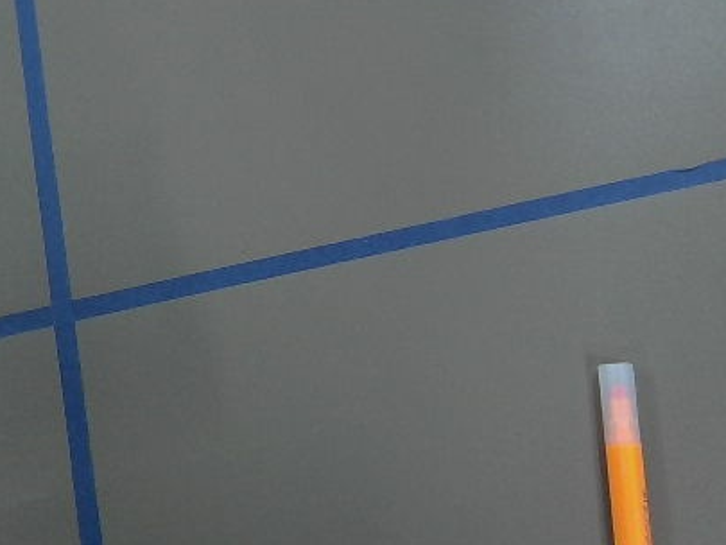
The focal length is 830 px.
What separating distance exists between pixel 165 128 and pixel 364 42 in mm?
109

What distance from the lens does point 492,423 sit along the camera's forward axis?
1.237 feet

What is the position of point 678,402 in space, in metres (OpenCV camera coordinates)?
(0.142, 0.059, 0.371)

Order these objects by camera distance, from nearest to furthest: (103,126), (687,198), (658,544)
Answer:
(658,544), (687,198), (103,126)

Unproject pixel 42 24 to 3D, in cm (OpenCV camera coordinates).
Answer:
(-16.6, -12.9, 43.5)

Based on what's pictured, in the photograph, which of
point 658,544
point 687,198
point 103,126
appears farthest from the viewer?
point 103,126

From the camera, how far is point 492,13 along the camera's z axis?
0.415 metres

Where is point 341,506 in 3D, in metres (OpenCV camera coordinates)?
(-0.009, 0.105, 0.376)

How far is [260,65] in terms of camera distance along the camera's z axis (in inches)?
16.55

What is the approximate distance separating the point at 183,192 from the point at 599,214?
0.202 m

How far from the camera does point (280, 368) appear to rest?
390mm

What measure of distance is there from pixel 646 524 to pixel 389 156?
20.3 centimetres

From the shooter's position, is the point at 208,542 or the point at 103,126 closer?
the point at 208,542

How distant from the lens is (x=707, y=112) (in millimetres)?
396

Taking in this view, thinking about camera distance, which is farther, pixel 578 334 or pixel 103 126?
pixel 103 126

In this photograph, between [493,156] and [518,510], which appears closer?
[518,510]

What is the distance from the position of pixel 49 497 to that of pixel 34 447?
0.079 feet

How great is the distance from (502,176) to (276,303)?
12.4 cm

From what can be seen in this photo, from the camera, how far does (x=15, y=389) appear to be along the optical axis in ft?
1.310

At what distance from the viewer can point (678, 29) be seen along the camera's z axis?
40.5cm

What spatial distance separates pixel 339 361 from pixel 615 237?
0.142 m

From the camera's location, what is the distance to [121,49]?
0.429 m

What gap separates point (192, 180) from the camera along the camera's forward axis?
1.352ft
